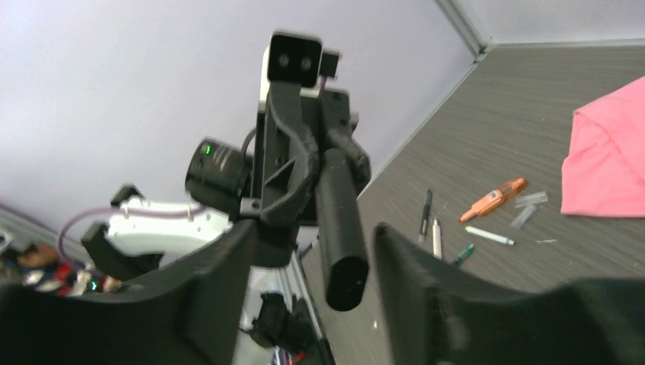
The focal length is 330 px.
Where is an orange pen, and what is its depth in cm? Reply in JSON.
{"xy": [513, 185], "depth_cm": 50.4}
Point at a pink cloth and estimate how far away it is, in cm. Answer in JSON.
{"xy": [603, 166], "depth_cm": 42.1}
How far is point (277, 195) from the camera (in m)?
0.207
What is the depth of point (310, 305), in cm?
71.6
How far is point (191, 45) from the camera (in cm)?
69.3
